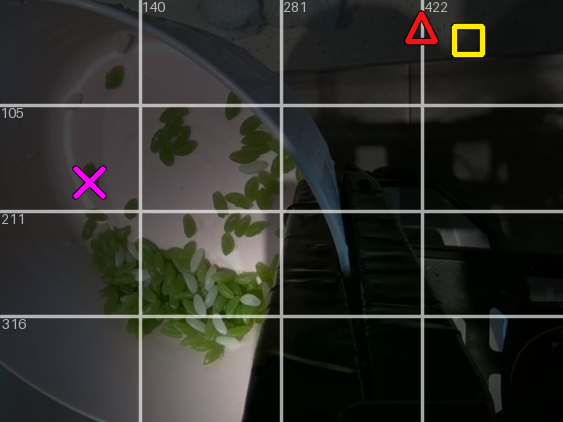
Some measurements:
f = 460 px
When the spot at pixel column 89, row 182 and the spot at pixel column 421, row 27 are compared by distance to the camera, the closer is the spot at pixel column 89, row 182.
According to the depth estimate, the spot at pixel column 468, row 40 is 292 mm from the camera.
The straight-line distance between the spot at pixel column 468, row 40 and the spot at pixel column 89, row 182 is 247 mm.
